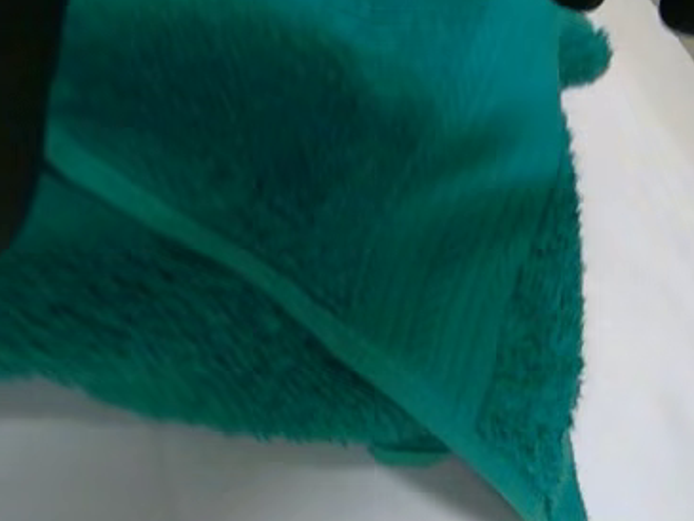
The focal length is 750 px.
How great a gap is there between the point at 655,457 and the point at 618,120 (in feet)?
0.71

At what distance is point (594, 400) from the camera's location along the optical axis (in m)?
0.24

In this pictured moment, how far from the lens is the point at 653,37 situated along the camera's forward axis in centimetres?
57.4

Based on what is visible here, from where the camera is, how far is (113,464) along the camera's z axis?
0.14 metres

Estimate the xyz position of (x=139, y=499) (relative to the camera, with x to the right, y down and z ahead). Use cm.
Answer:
(-3.8, 4.3, 14.0)

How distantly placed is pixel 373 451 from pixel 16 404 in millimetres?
80

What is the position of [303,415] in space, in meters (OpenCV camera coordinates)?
(-0.009, 0.034, 0.168)

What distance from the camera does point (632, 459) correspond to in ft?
0.78

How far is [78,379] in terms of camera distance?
0.473ft

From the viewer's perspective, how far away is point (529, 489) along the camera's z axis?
0.19 m

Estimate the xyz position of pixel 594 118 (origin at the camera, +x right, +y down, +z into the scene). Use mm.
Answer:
(128, -74, 381)

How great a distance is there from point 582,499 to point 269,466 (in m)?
0.10

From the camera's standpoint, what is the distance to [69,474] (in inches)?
5.32

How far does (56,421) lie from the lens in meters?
0.14

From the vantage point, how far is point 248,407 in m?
0.16
